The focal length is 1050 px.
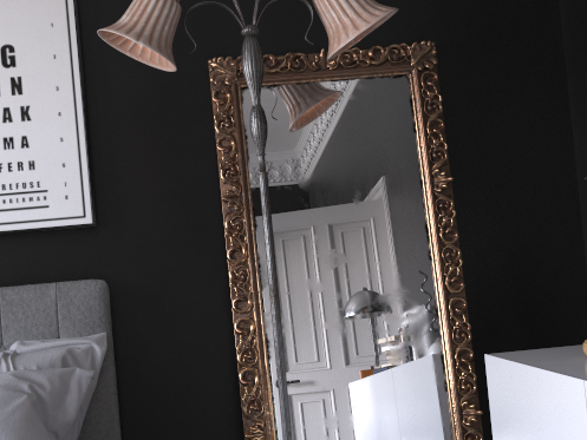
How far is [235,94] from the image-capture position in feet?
14.5

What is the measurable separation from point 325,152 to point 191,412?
124 cm

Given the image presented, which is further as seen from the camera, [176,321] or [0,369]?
[176,321]

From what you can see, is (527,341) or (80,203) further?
(527,341)

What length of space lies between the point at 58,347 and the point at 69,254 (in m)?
0.43

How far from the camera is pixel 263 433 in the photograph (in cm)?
427

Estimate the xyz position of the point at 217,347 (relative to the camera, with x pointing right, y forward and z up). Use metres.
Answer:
(-0.32, 4.44, -0.54)

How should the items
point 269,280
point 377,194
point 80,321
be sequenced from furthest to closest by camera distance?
point 377,194, point 80,321, point 269,280

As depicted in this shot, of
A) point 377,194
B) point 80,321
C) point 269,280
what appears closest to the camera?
point 269,280

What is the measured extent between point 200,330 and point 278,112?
99 cm

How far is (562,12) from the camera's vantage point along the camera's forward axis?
15.3 ft

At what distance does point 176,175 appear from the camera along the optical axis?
4445 mm

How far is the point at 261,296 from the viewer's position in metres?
4.36

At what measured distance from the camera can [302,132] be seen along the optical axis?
4468 mm

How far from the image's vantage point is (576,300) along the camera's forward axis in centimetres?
465

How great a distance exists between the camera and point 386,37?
459 cm

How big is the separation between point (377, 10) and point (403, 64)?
0.78 meters

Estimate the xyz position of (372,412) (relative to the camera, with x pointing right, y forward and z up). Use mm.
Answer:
(323, 4350, -794)

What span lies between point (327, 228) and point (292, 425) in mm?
831

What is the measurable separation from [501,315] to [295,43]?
4.85 ft

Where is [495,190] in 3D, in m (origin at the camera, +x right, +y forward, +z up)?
(0.87, 4.63, 0.13)

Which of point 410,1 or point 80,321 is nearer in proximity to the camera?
point 80,321

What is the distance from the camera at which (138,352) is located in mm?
4389
